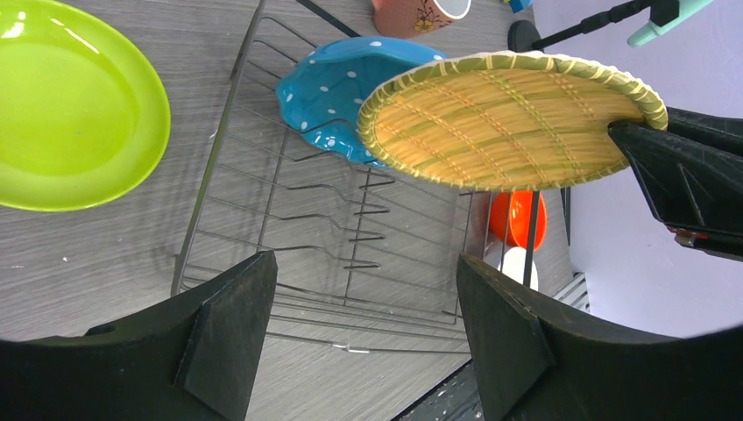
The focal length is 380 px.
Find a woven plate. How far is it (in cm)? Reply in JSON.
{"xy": [486, 122], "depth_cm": 24.0}
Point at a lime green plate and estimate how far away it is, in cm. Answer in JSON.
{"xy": [83, 98], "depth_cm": 28.7}
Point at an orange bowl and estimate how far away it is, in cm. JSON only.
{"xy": [517, 210], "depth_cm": 59.9}
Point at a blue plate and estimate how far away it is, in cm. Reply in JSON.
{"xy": [351, 65], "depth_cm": 29.1}
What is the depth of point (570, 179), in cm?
26.6
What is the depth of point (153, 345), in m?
0.065
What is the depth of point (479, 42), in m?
0.632
